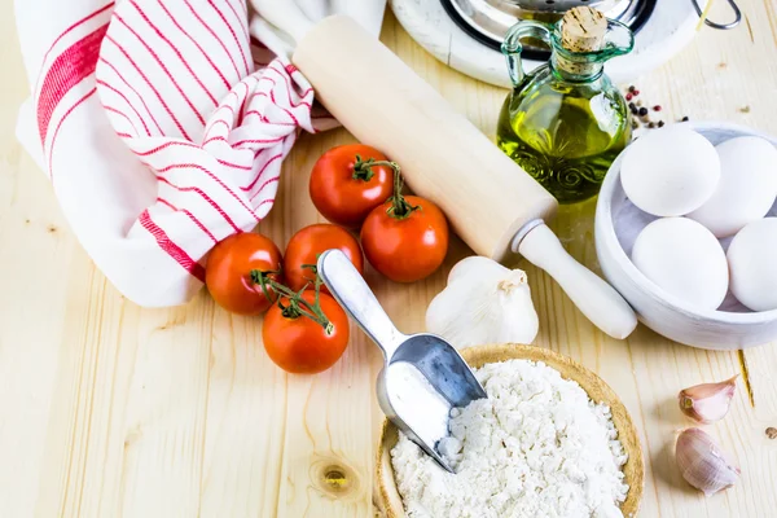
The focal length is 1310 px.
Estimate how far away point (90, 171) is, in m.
0.809
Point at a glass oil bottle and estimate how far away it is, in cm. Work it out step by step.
Location: (566, 104)
Edges: (561, 202), (576, 8)
Span in the image = √((576 − 561)² + (202 − 8)²) = 195 px
Actual span ≈ 11.8 cm
Distance = focal length × actual span ÷ span in the image = 1310 × 11.8 ÷ 195 = 79.3 cm
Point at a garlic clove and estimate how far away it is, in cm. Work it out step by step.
Location: (703, 462)
Edges: (680, 434), (725, 487)
Span in the image = √((725 − 680)² + (487 − 434)²) = 70 px
Actual span ≈ 3.8 cm
Distance = focal length × actual span ÷ span in the image = 1310 × 3.8 ÷ 70 = 71.1 cm
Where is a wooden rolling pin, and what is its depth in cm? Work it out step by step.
Location: (447, 159)
Edges: (286, 12), (631, 330)
Span in the image = √((631 − 286)² + (330 − 12)²) = 469 px
Actual span ≈ 29.0 cm
Distance = focal length × actual span ÷ span in the image = 1310 × 29.0 ÷ 469 = 81.0 cm
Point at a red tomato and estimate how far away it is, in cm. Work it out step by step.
Location: (405, 241)
Edges: (364, 249), (447, 232)
Span in the image = √((447 − 364)² + (249 − 232)²) = 85 px
Actual span ≈ 5.0 cm
Distance = focal length × actual span ÷ span in the image = 1310 × 5.0 ÷ 85 = 77.1 cm
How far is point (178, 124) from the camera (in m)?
0.846
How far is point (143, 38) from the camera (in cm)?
84.9
